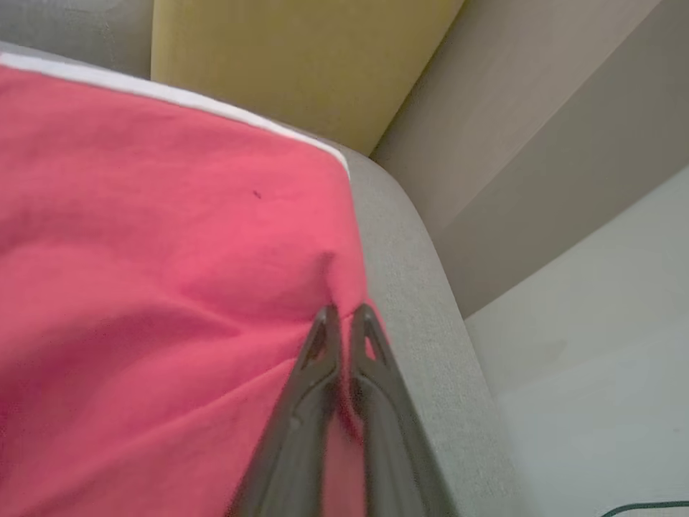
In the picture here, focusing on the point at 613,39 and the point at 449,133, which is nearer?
the point at 613,39

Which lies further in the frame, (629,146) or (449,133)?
(449,133)

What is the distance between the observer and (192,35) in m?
0.374

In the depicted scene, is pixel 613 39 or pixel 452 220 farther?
pixel 452 220

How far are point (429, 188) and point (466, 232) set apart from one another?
2.86 inches

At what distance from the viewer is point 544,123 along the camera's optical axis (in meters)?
0.324

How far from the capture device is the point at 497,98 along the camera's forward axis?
1.219ft

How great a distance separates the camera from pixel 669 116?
1.033 ft

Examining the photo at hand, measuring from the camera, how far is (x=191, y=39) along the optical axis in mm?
377

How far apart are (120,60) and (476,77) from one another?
41.6 centimetres

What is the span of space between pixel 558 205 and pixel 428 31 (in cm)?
23.8

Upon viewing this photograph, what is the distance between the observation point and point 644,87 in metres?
0.297

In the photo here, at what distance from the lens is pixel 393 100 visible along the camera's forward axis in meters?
0.470

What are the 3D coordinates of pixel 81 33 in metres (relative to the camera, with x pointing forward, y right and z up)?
(0.398, -0.294, 0.252)

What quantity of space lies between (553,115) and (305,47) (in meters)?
0.257

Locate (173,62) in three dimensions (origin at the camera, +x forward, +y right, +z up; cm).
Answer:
(40.0, -18.8, 21.5)

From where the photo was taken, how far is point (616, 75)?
292mm

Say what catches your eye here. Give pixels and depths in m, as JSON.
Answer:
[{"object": "yellow backrest", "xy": [305, 64], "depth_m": 0.406}]
